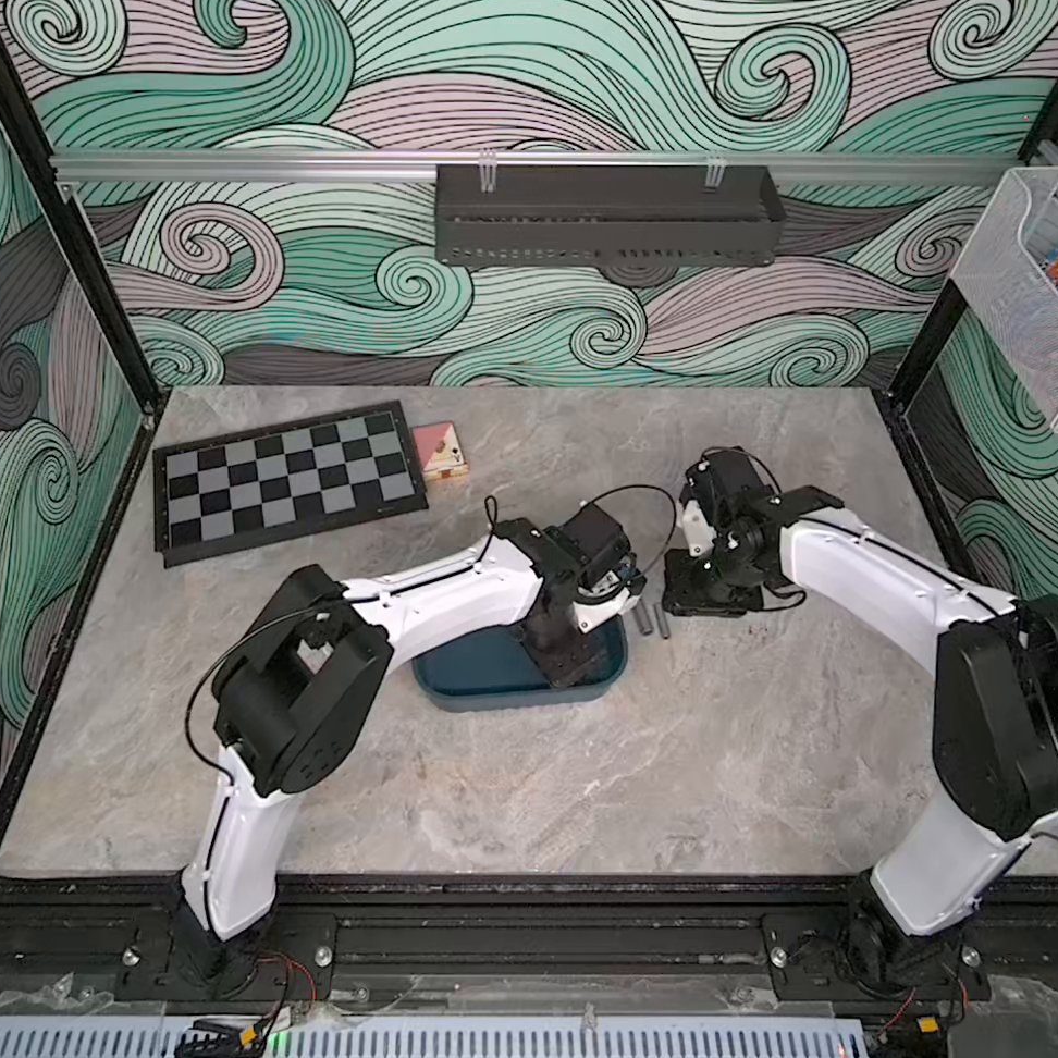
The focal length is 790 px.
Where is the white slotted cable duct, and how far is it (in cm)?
(802, 1044), 71.0 cm
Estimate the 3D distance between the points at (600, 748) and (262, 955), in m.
0.391
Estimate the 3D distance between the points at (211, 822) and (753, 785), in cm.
56.6
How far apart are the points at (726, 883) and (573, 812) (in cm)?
17.0
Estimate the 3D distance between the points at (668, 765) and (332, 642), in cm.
49.1
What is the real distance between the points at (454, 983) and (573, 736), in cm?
26.7
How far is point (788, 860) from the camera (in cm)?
81.1
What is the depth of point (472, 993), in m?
0.732
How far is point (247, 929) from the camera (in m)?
0.637
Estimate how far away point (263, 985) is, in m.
0.730
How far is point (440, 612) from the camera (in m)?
0.573
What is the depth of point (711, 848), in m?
0.816
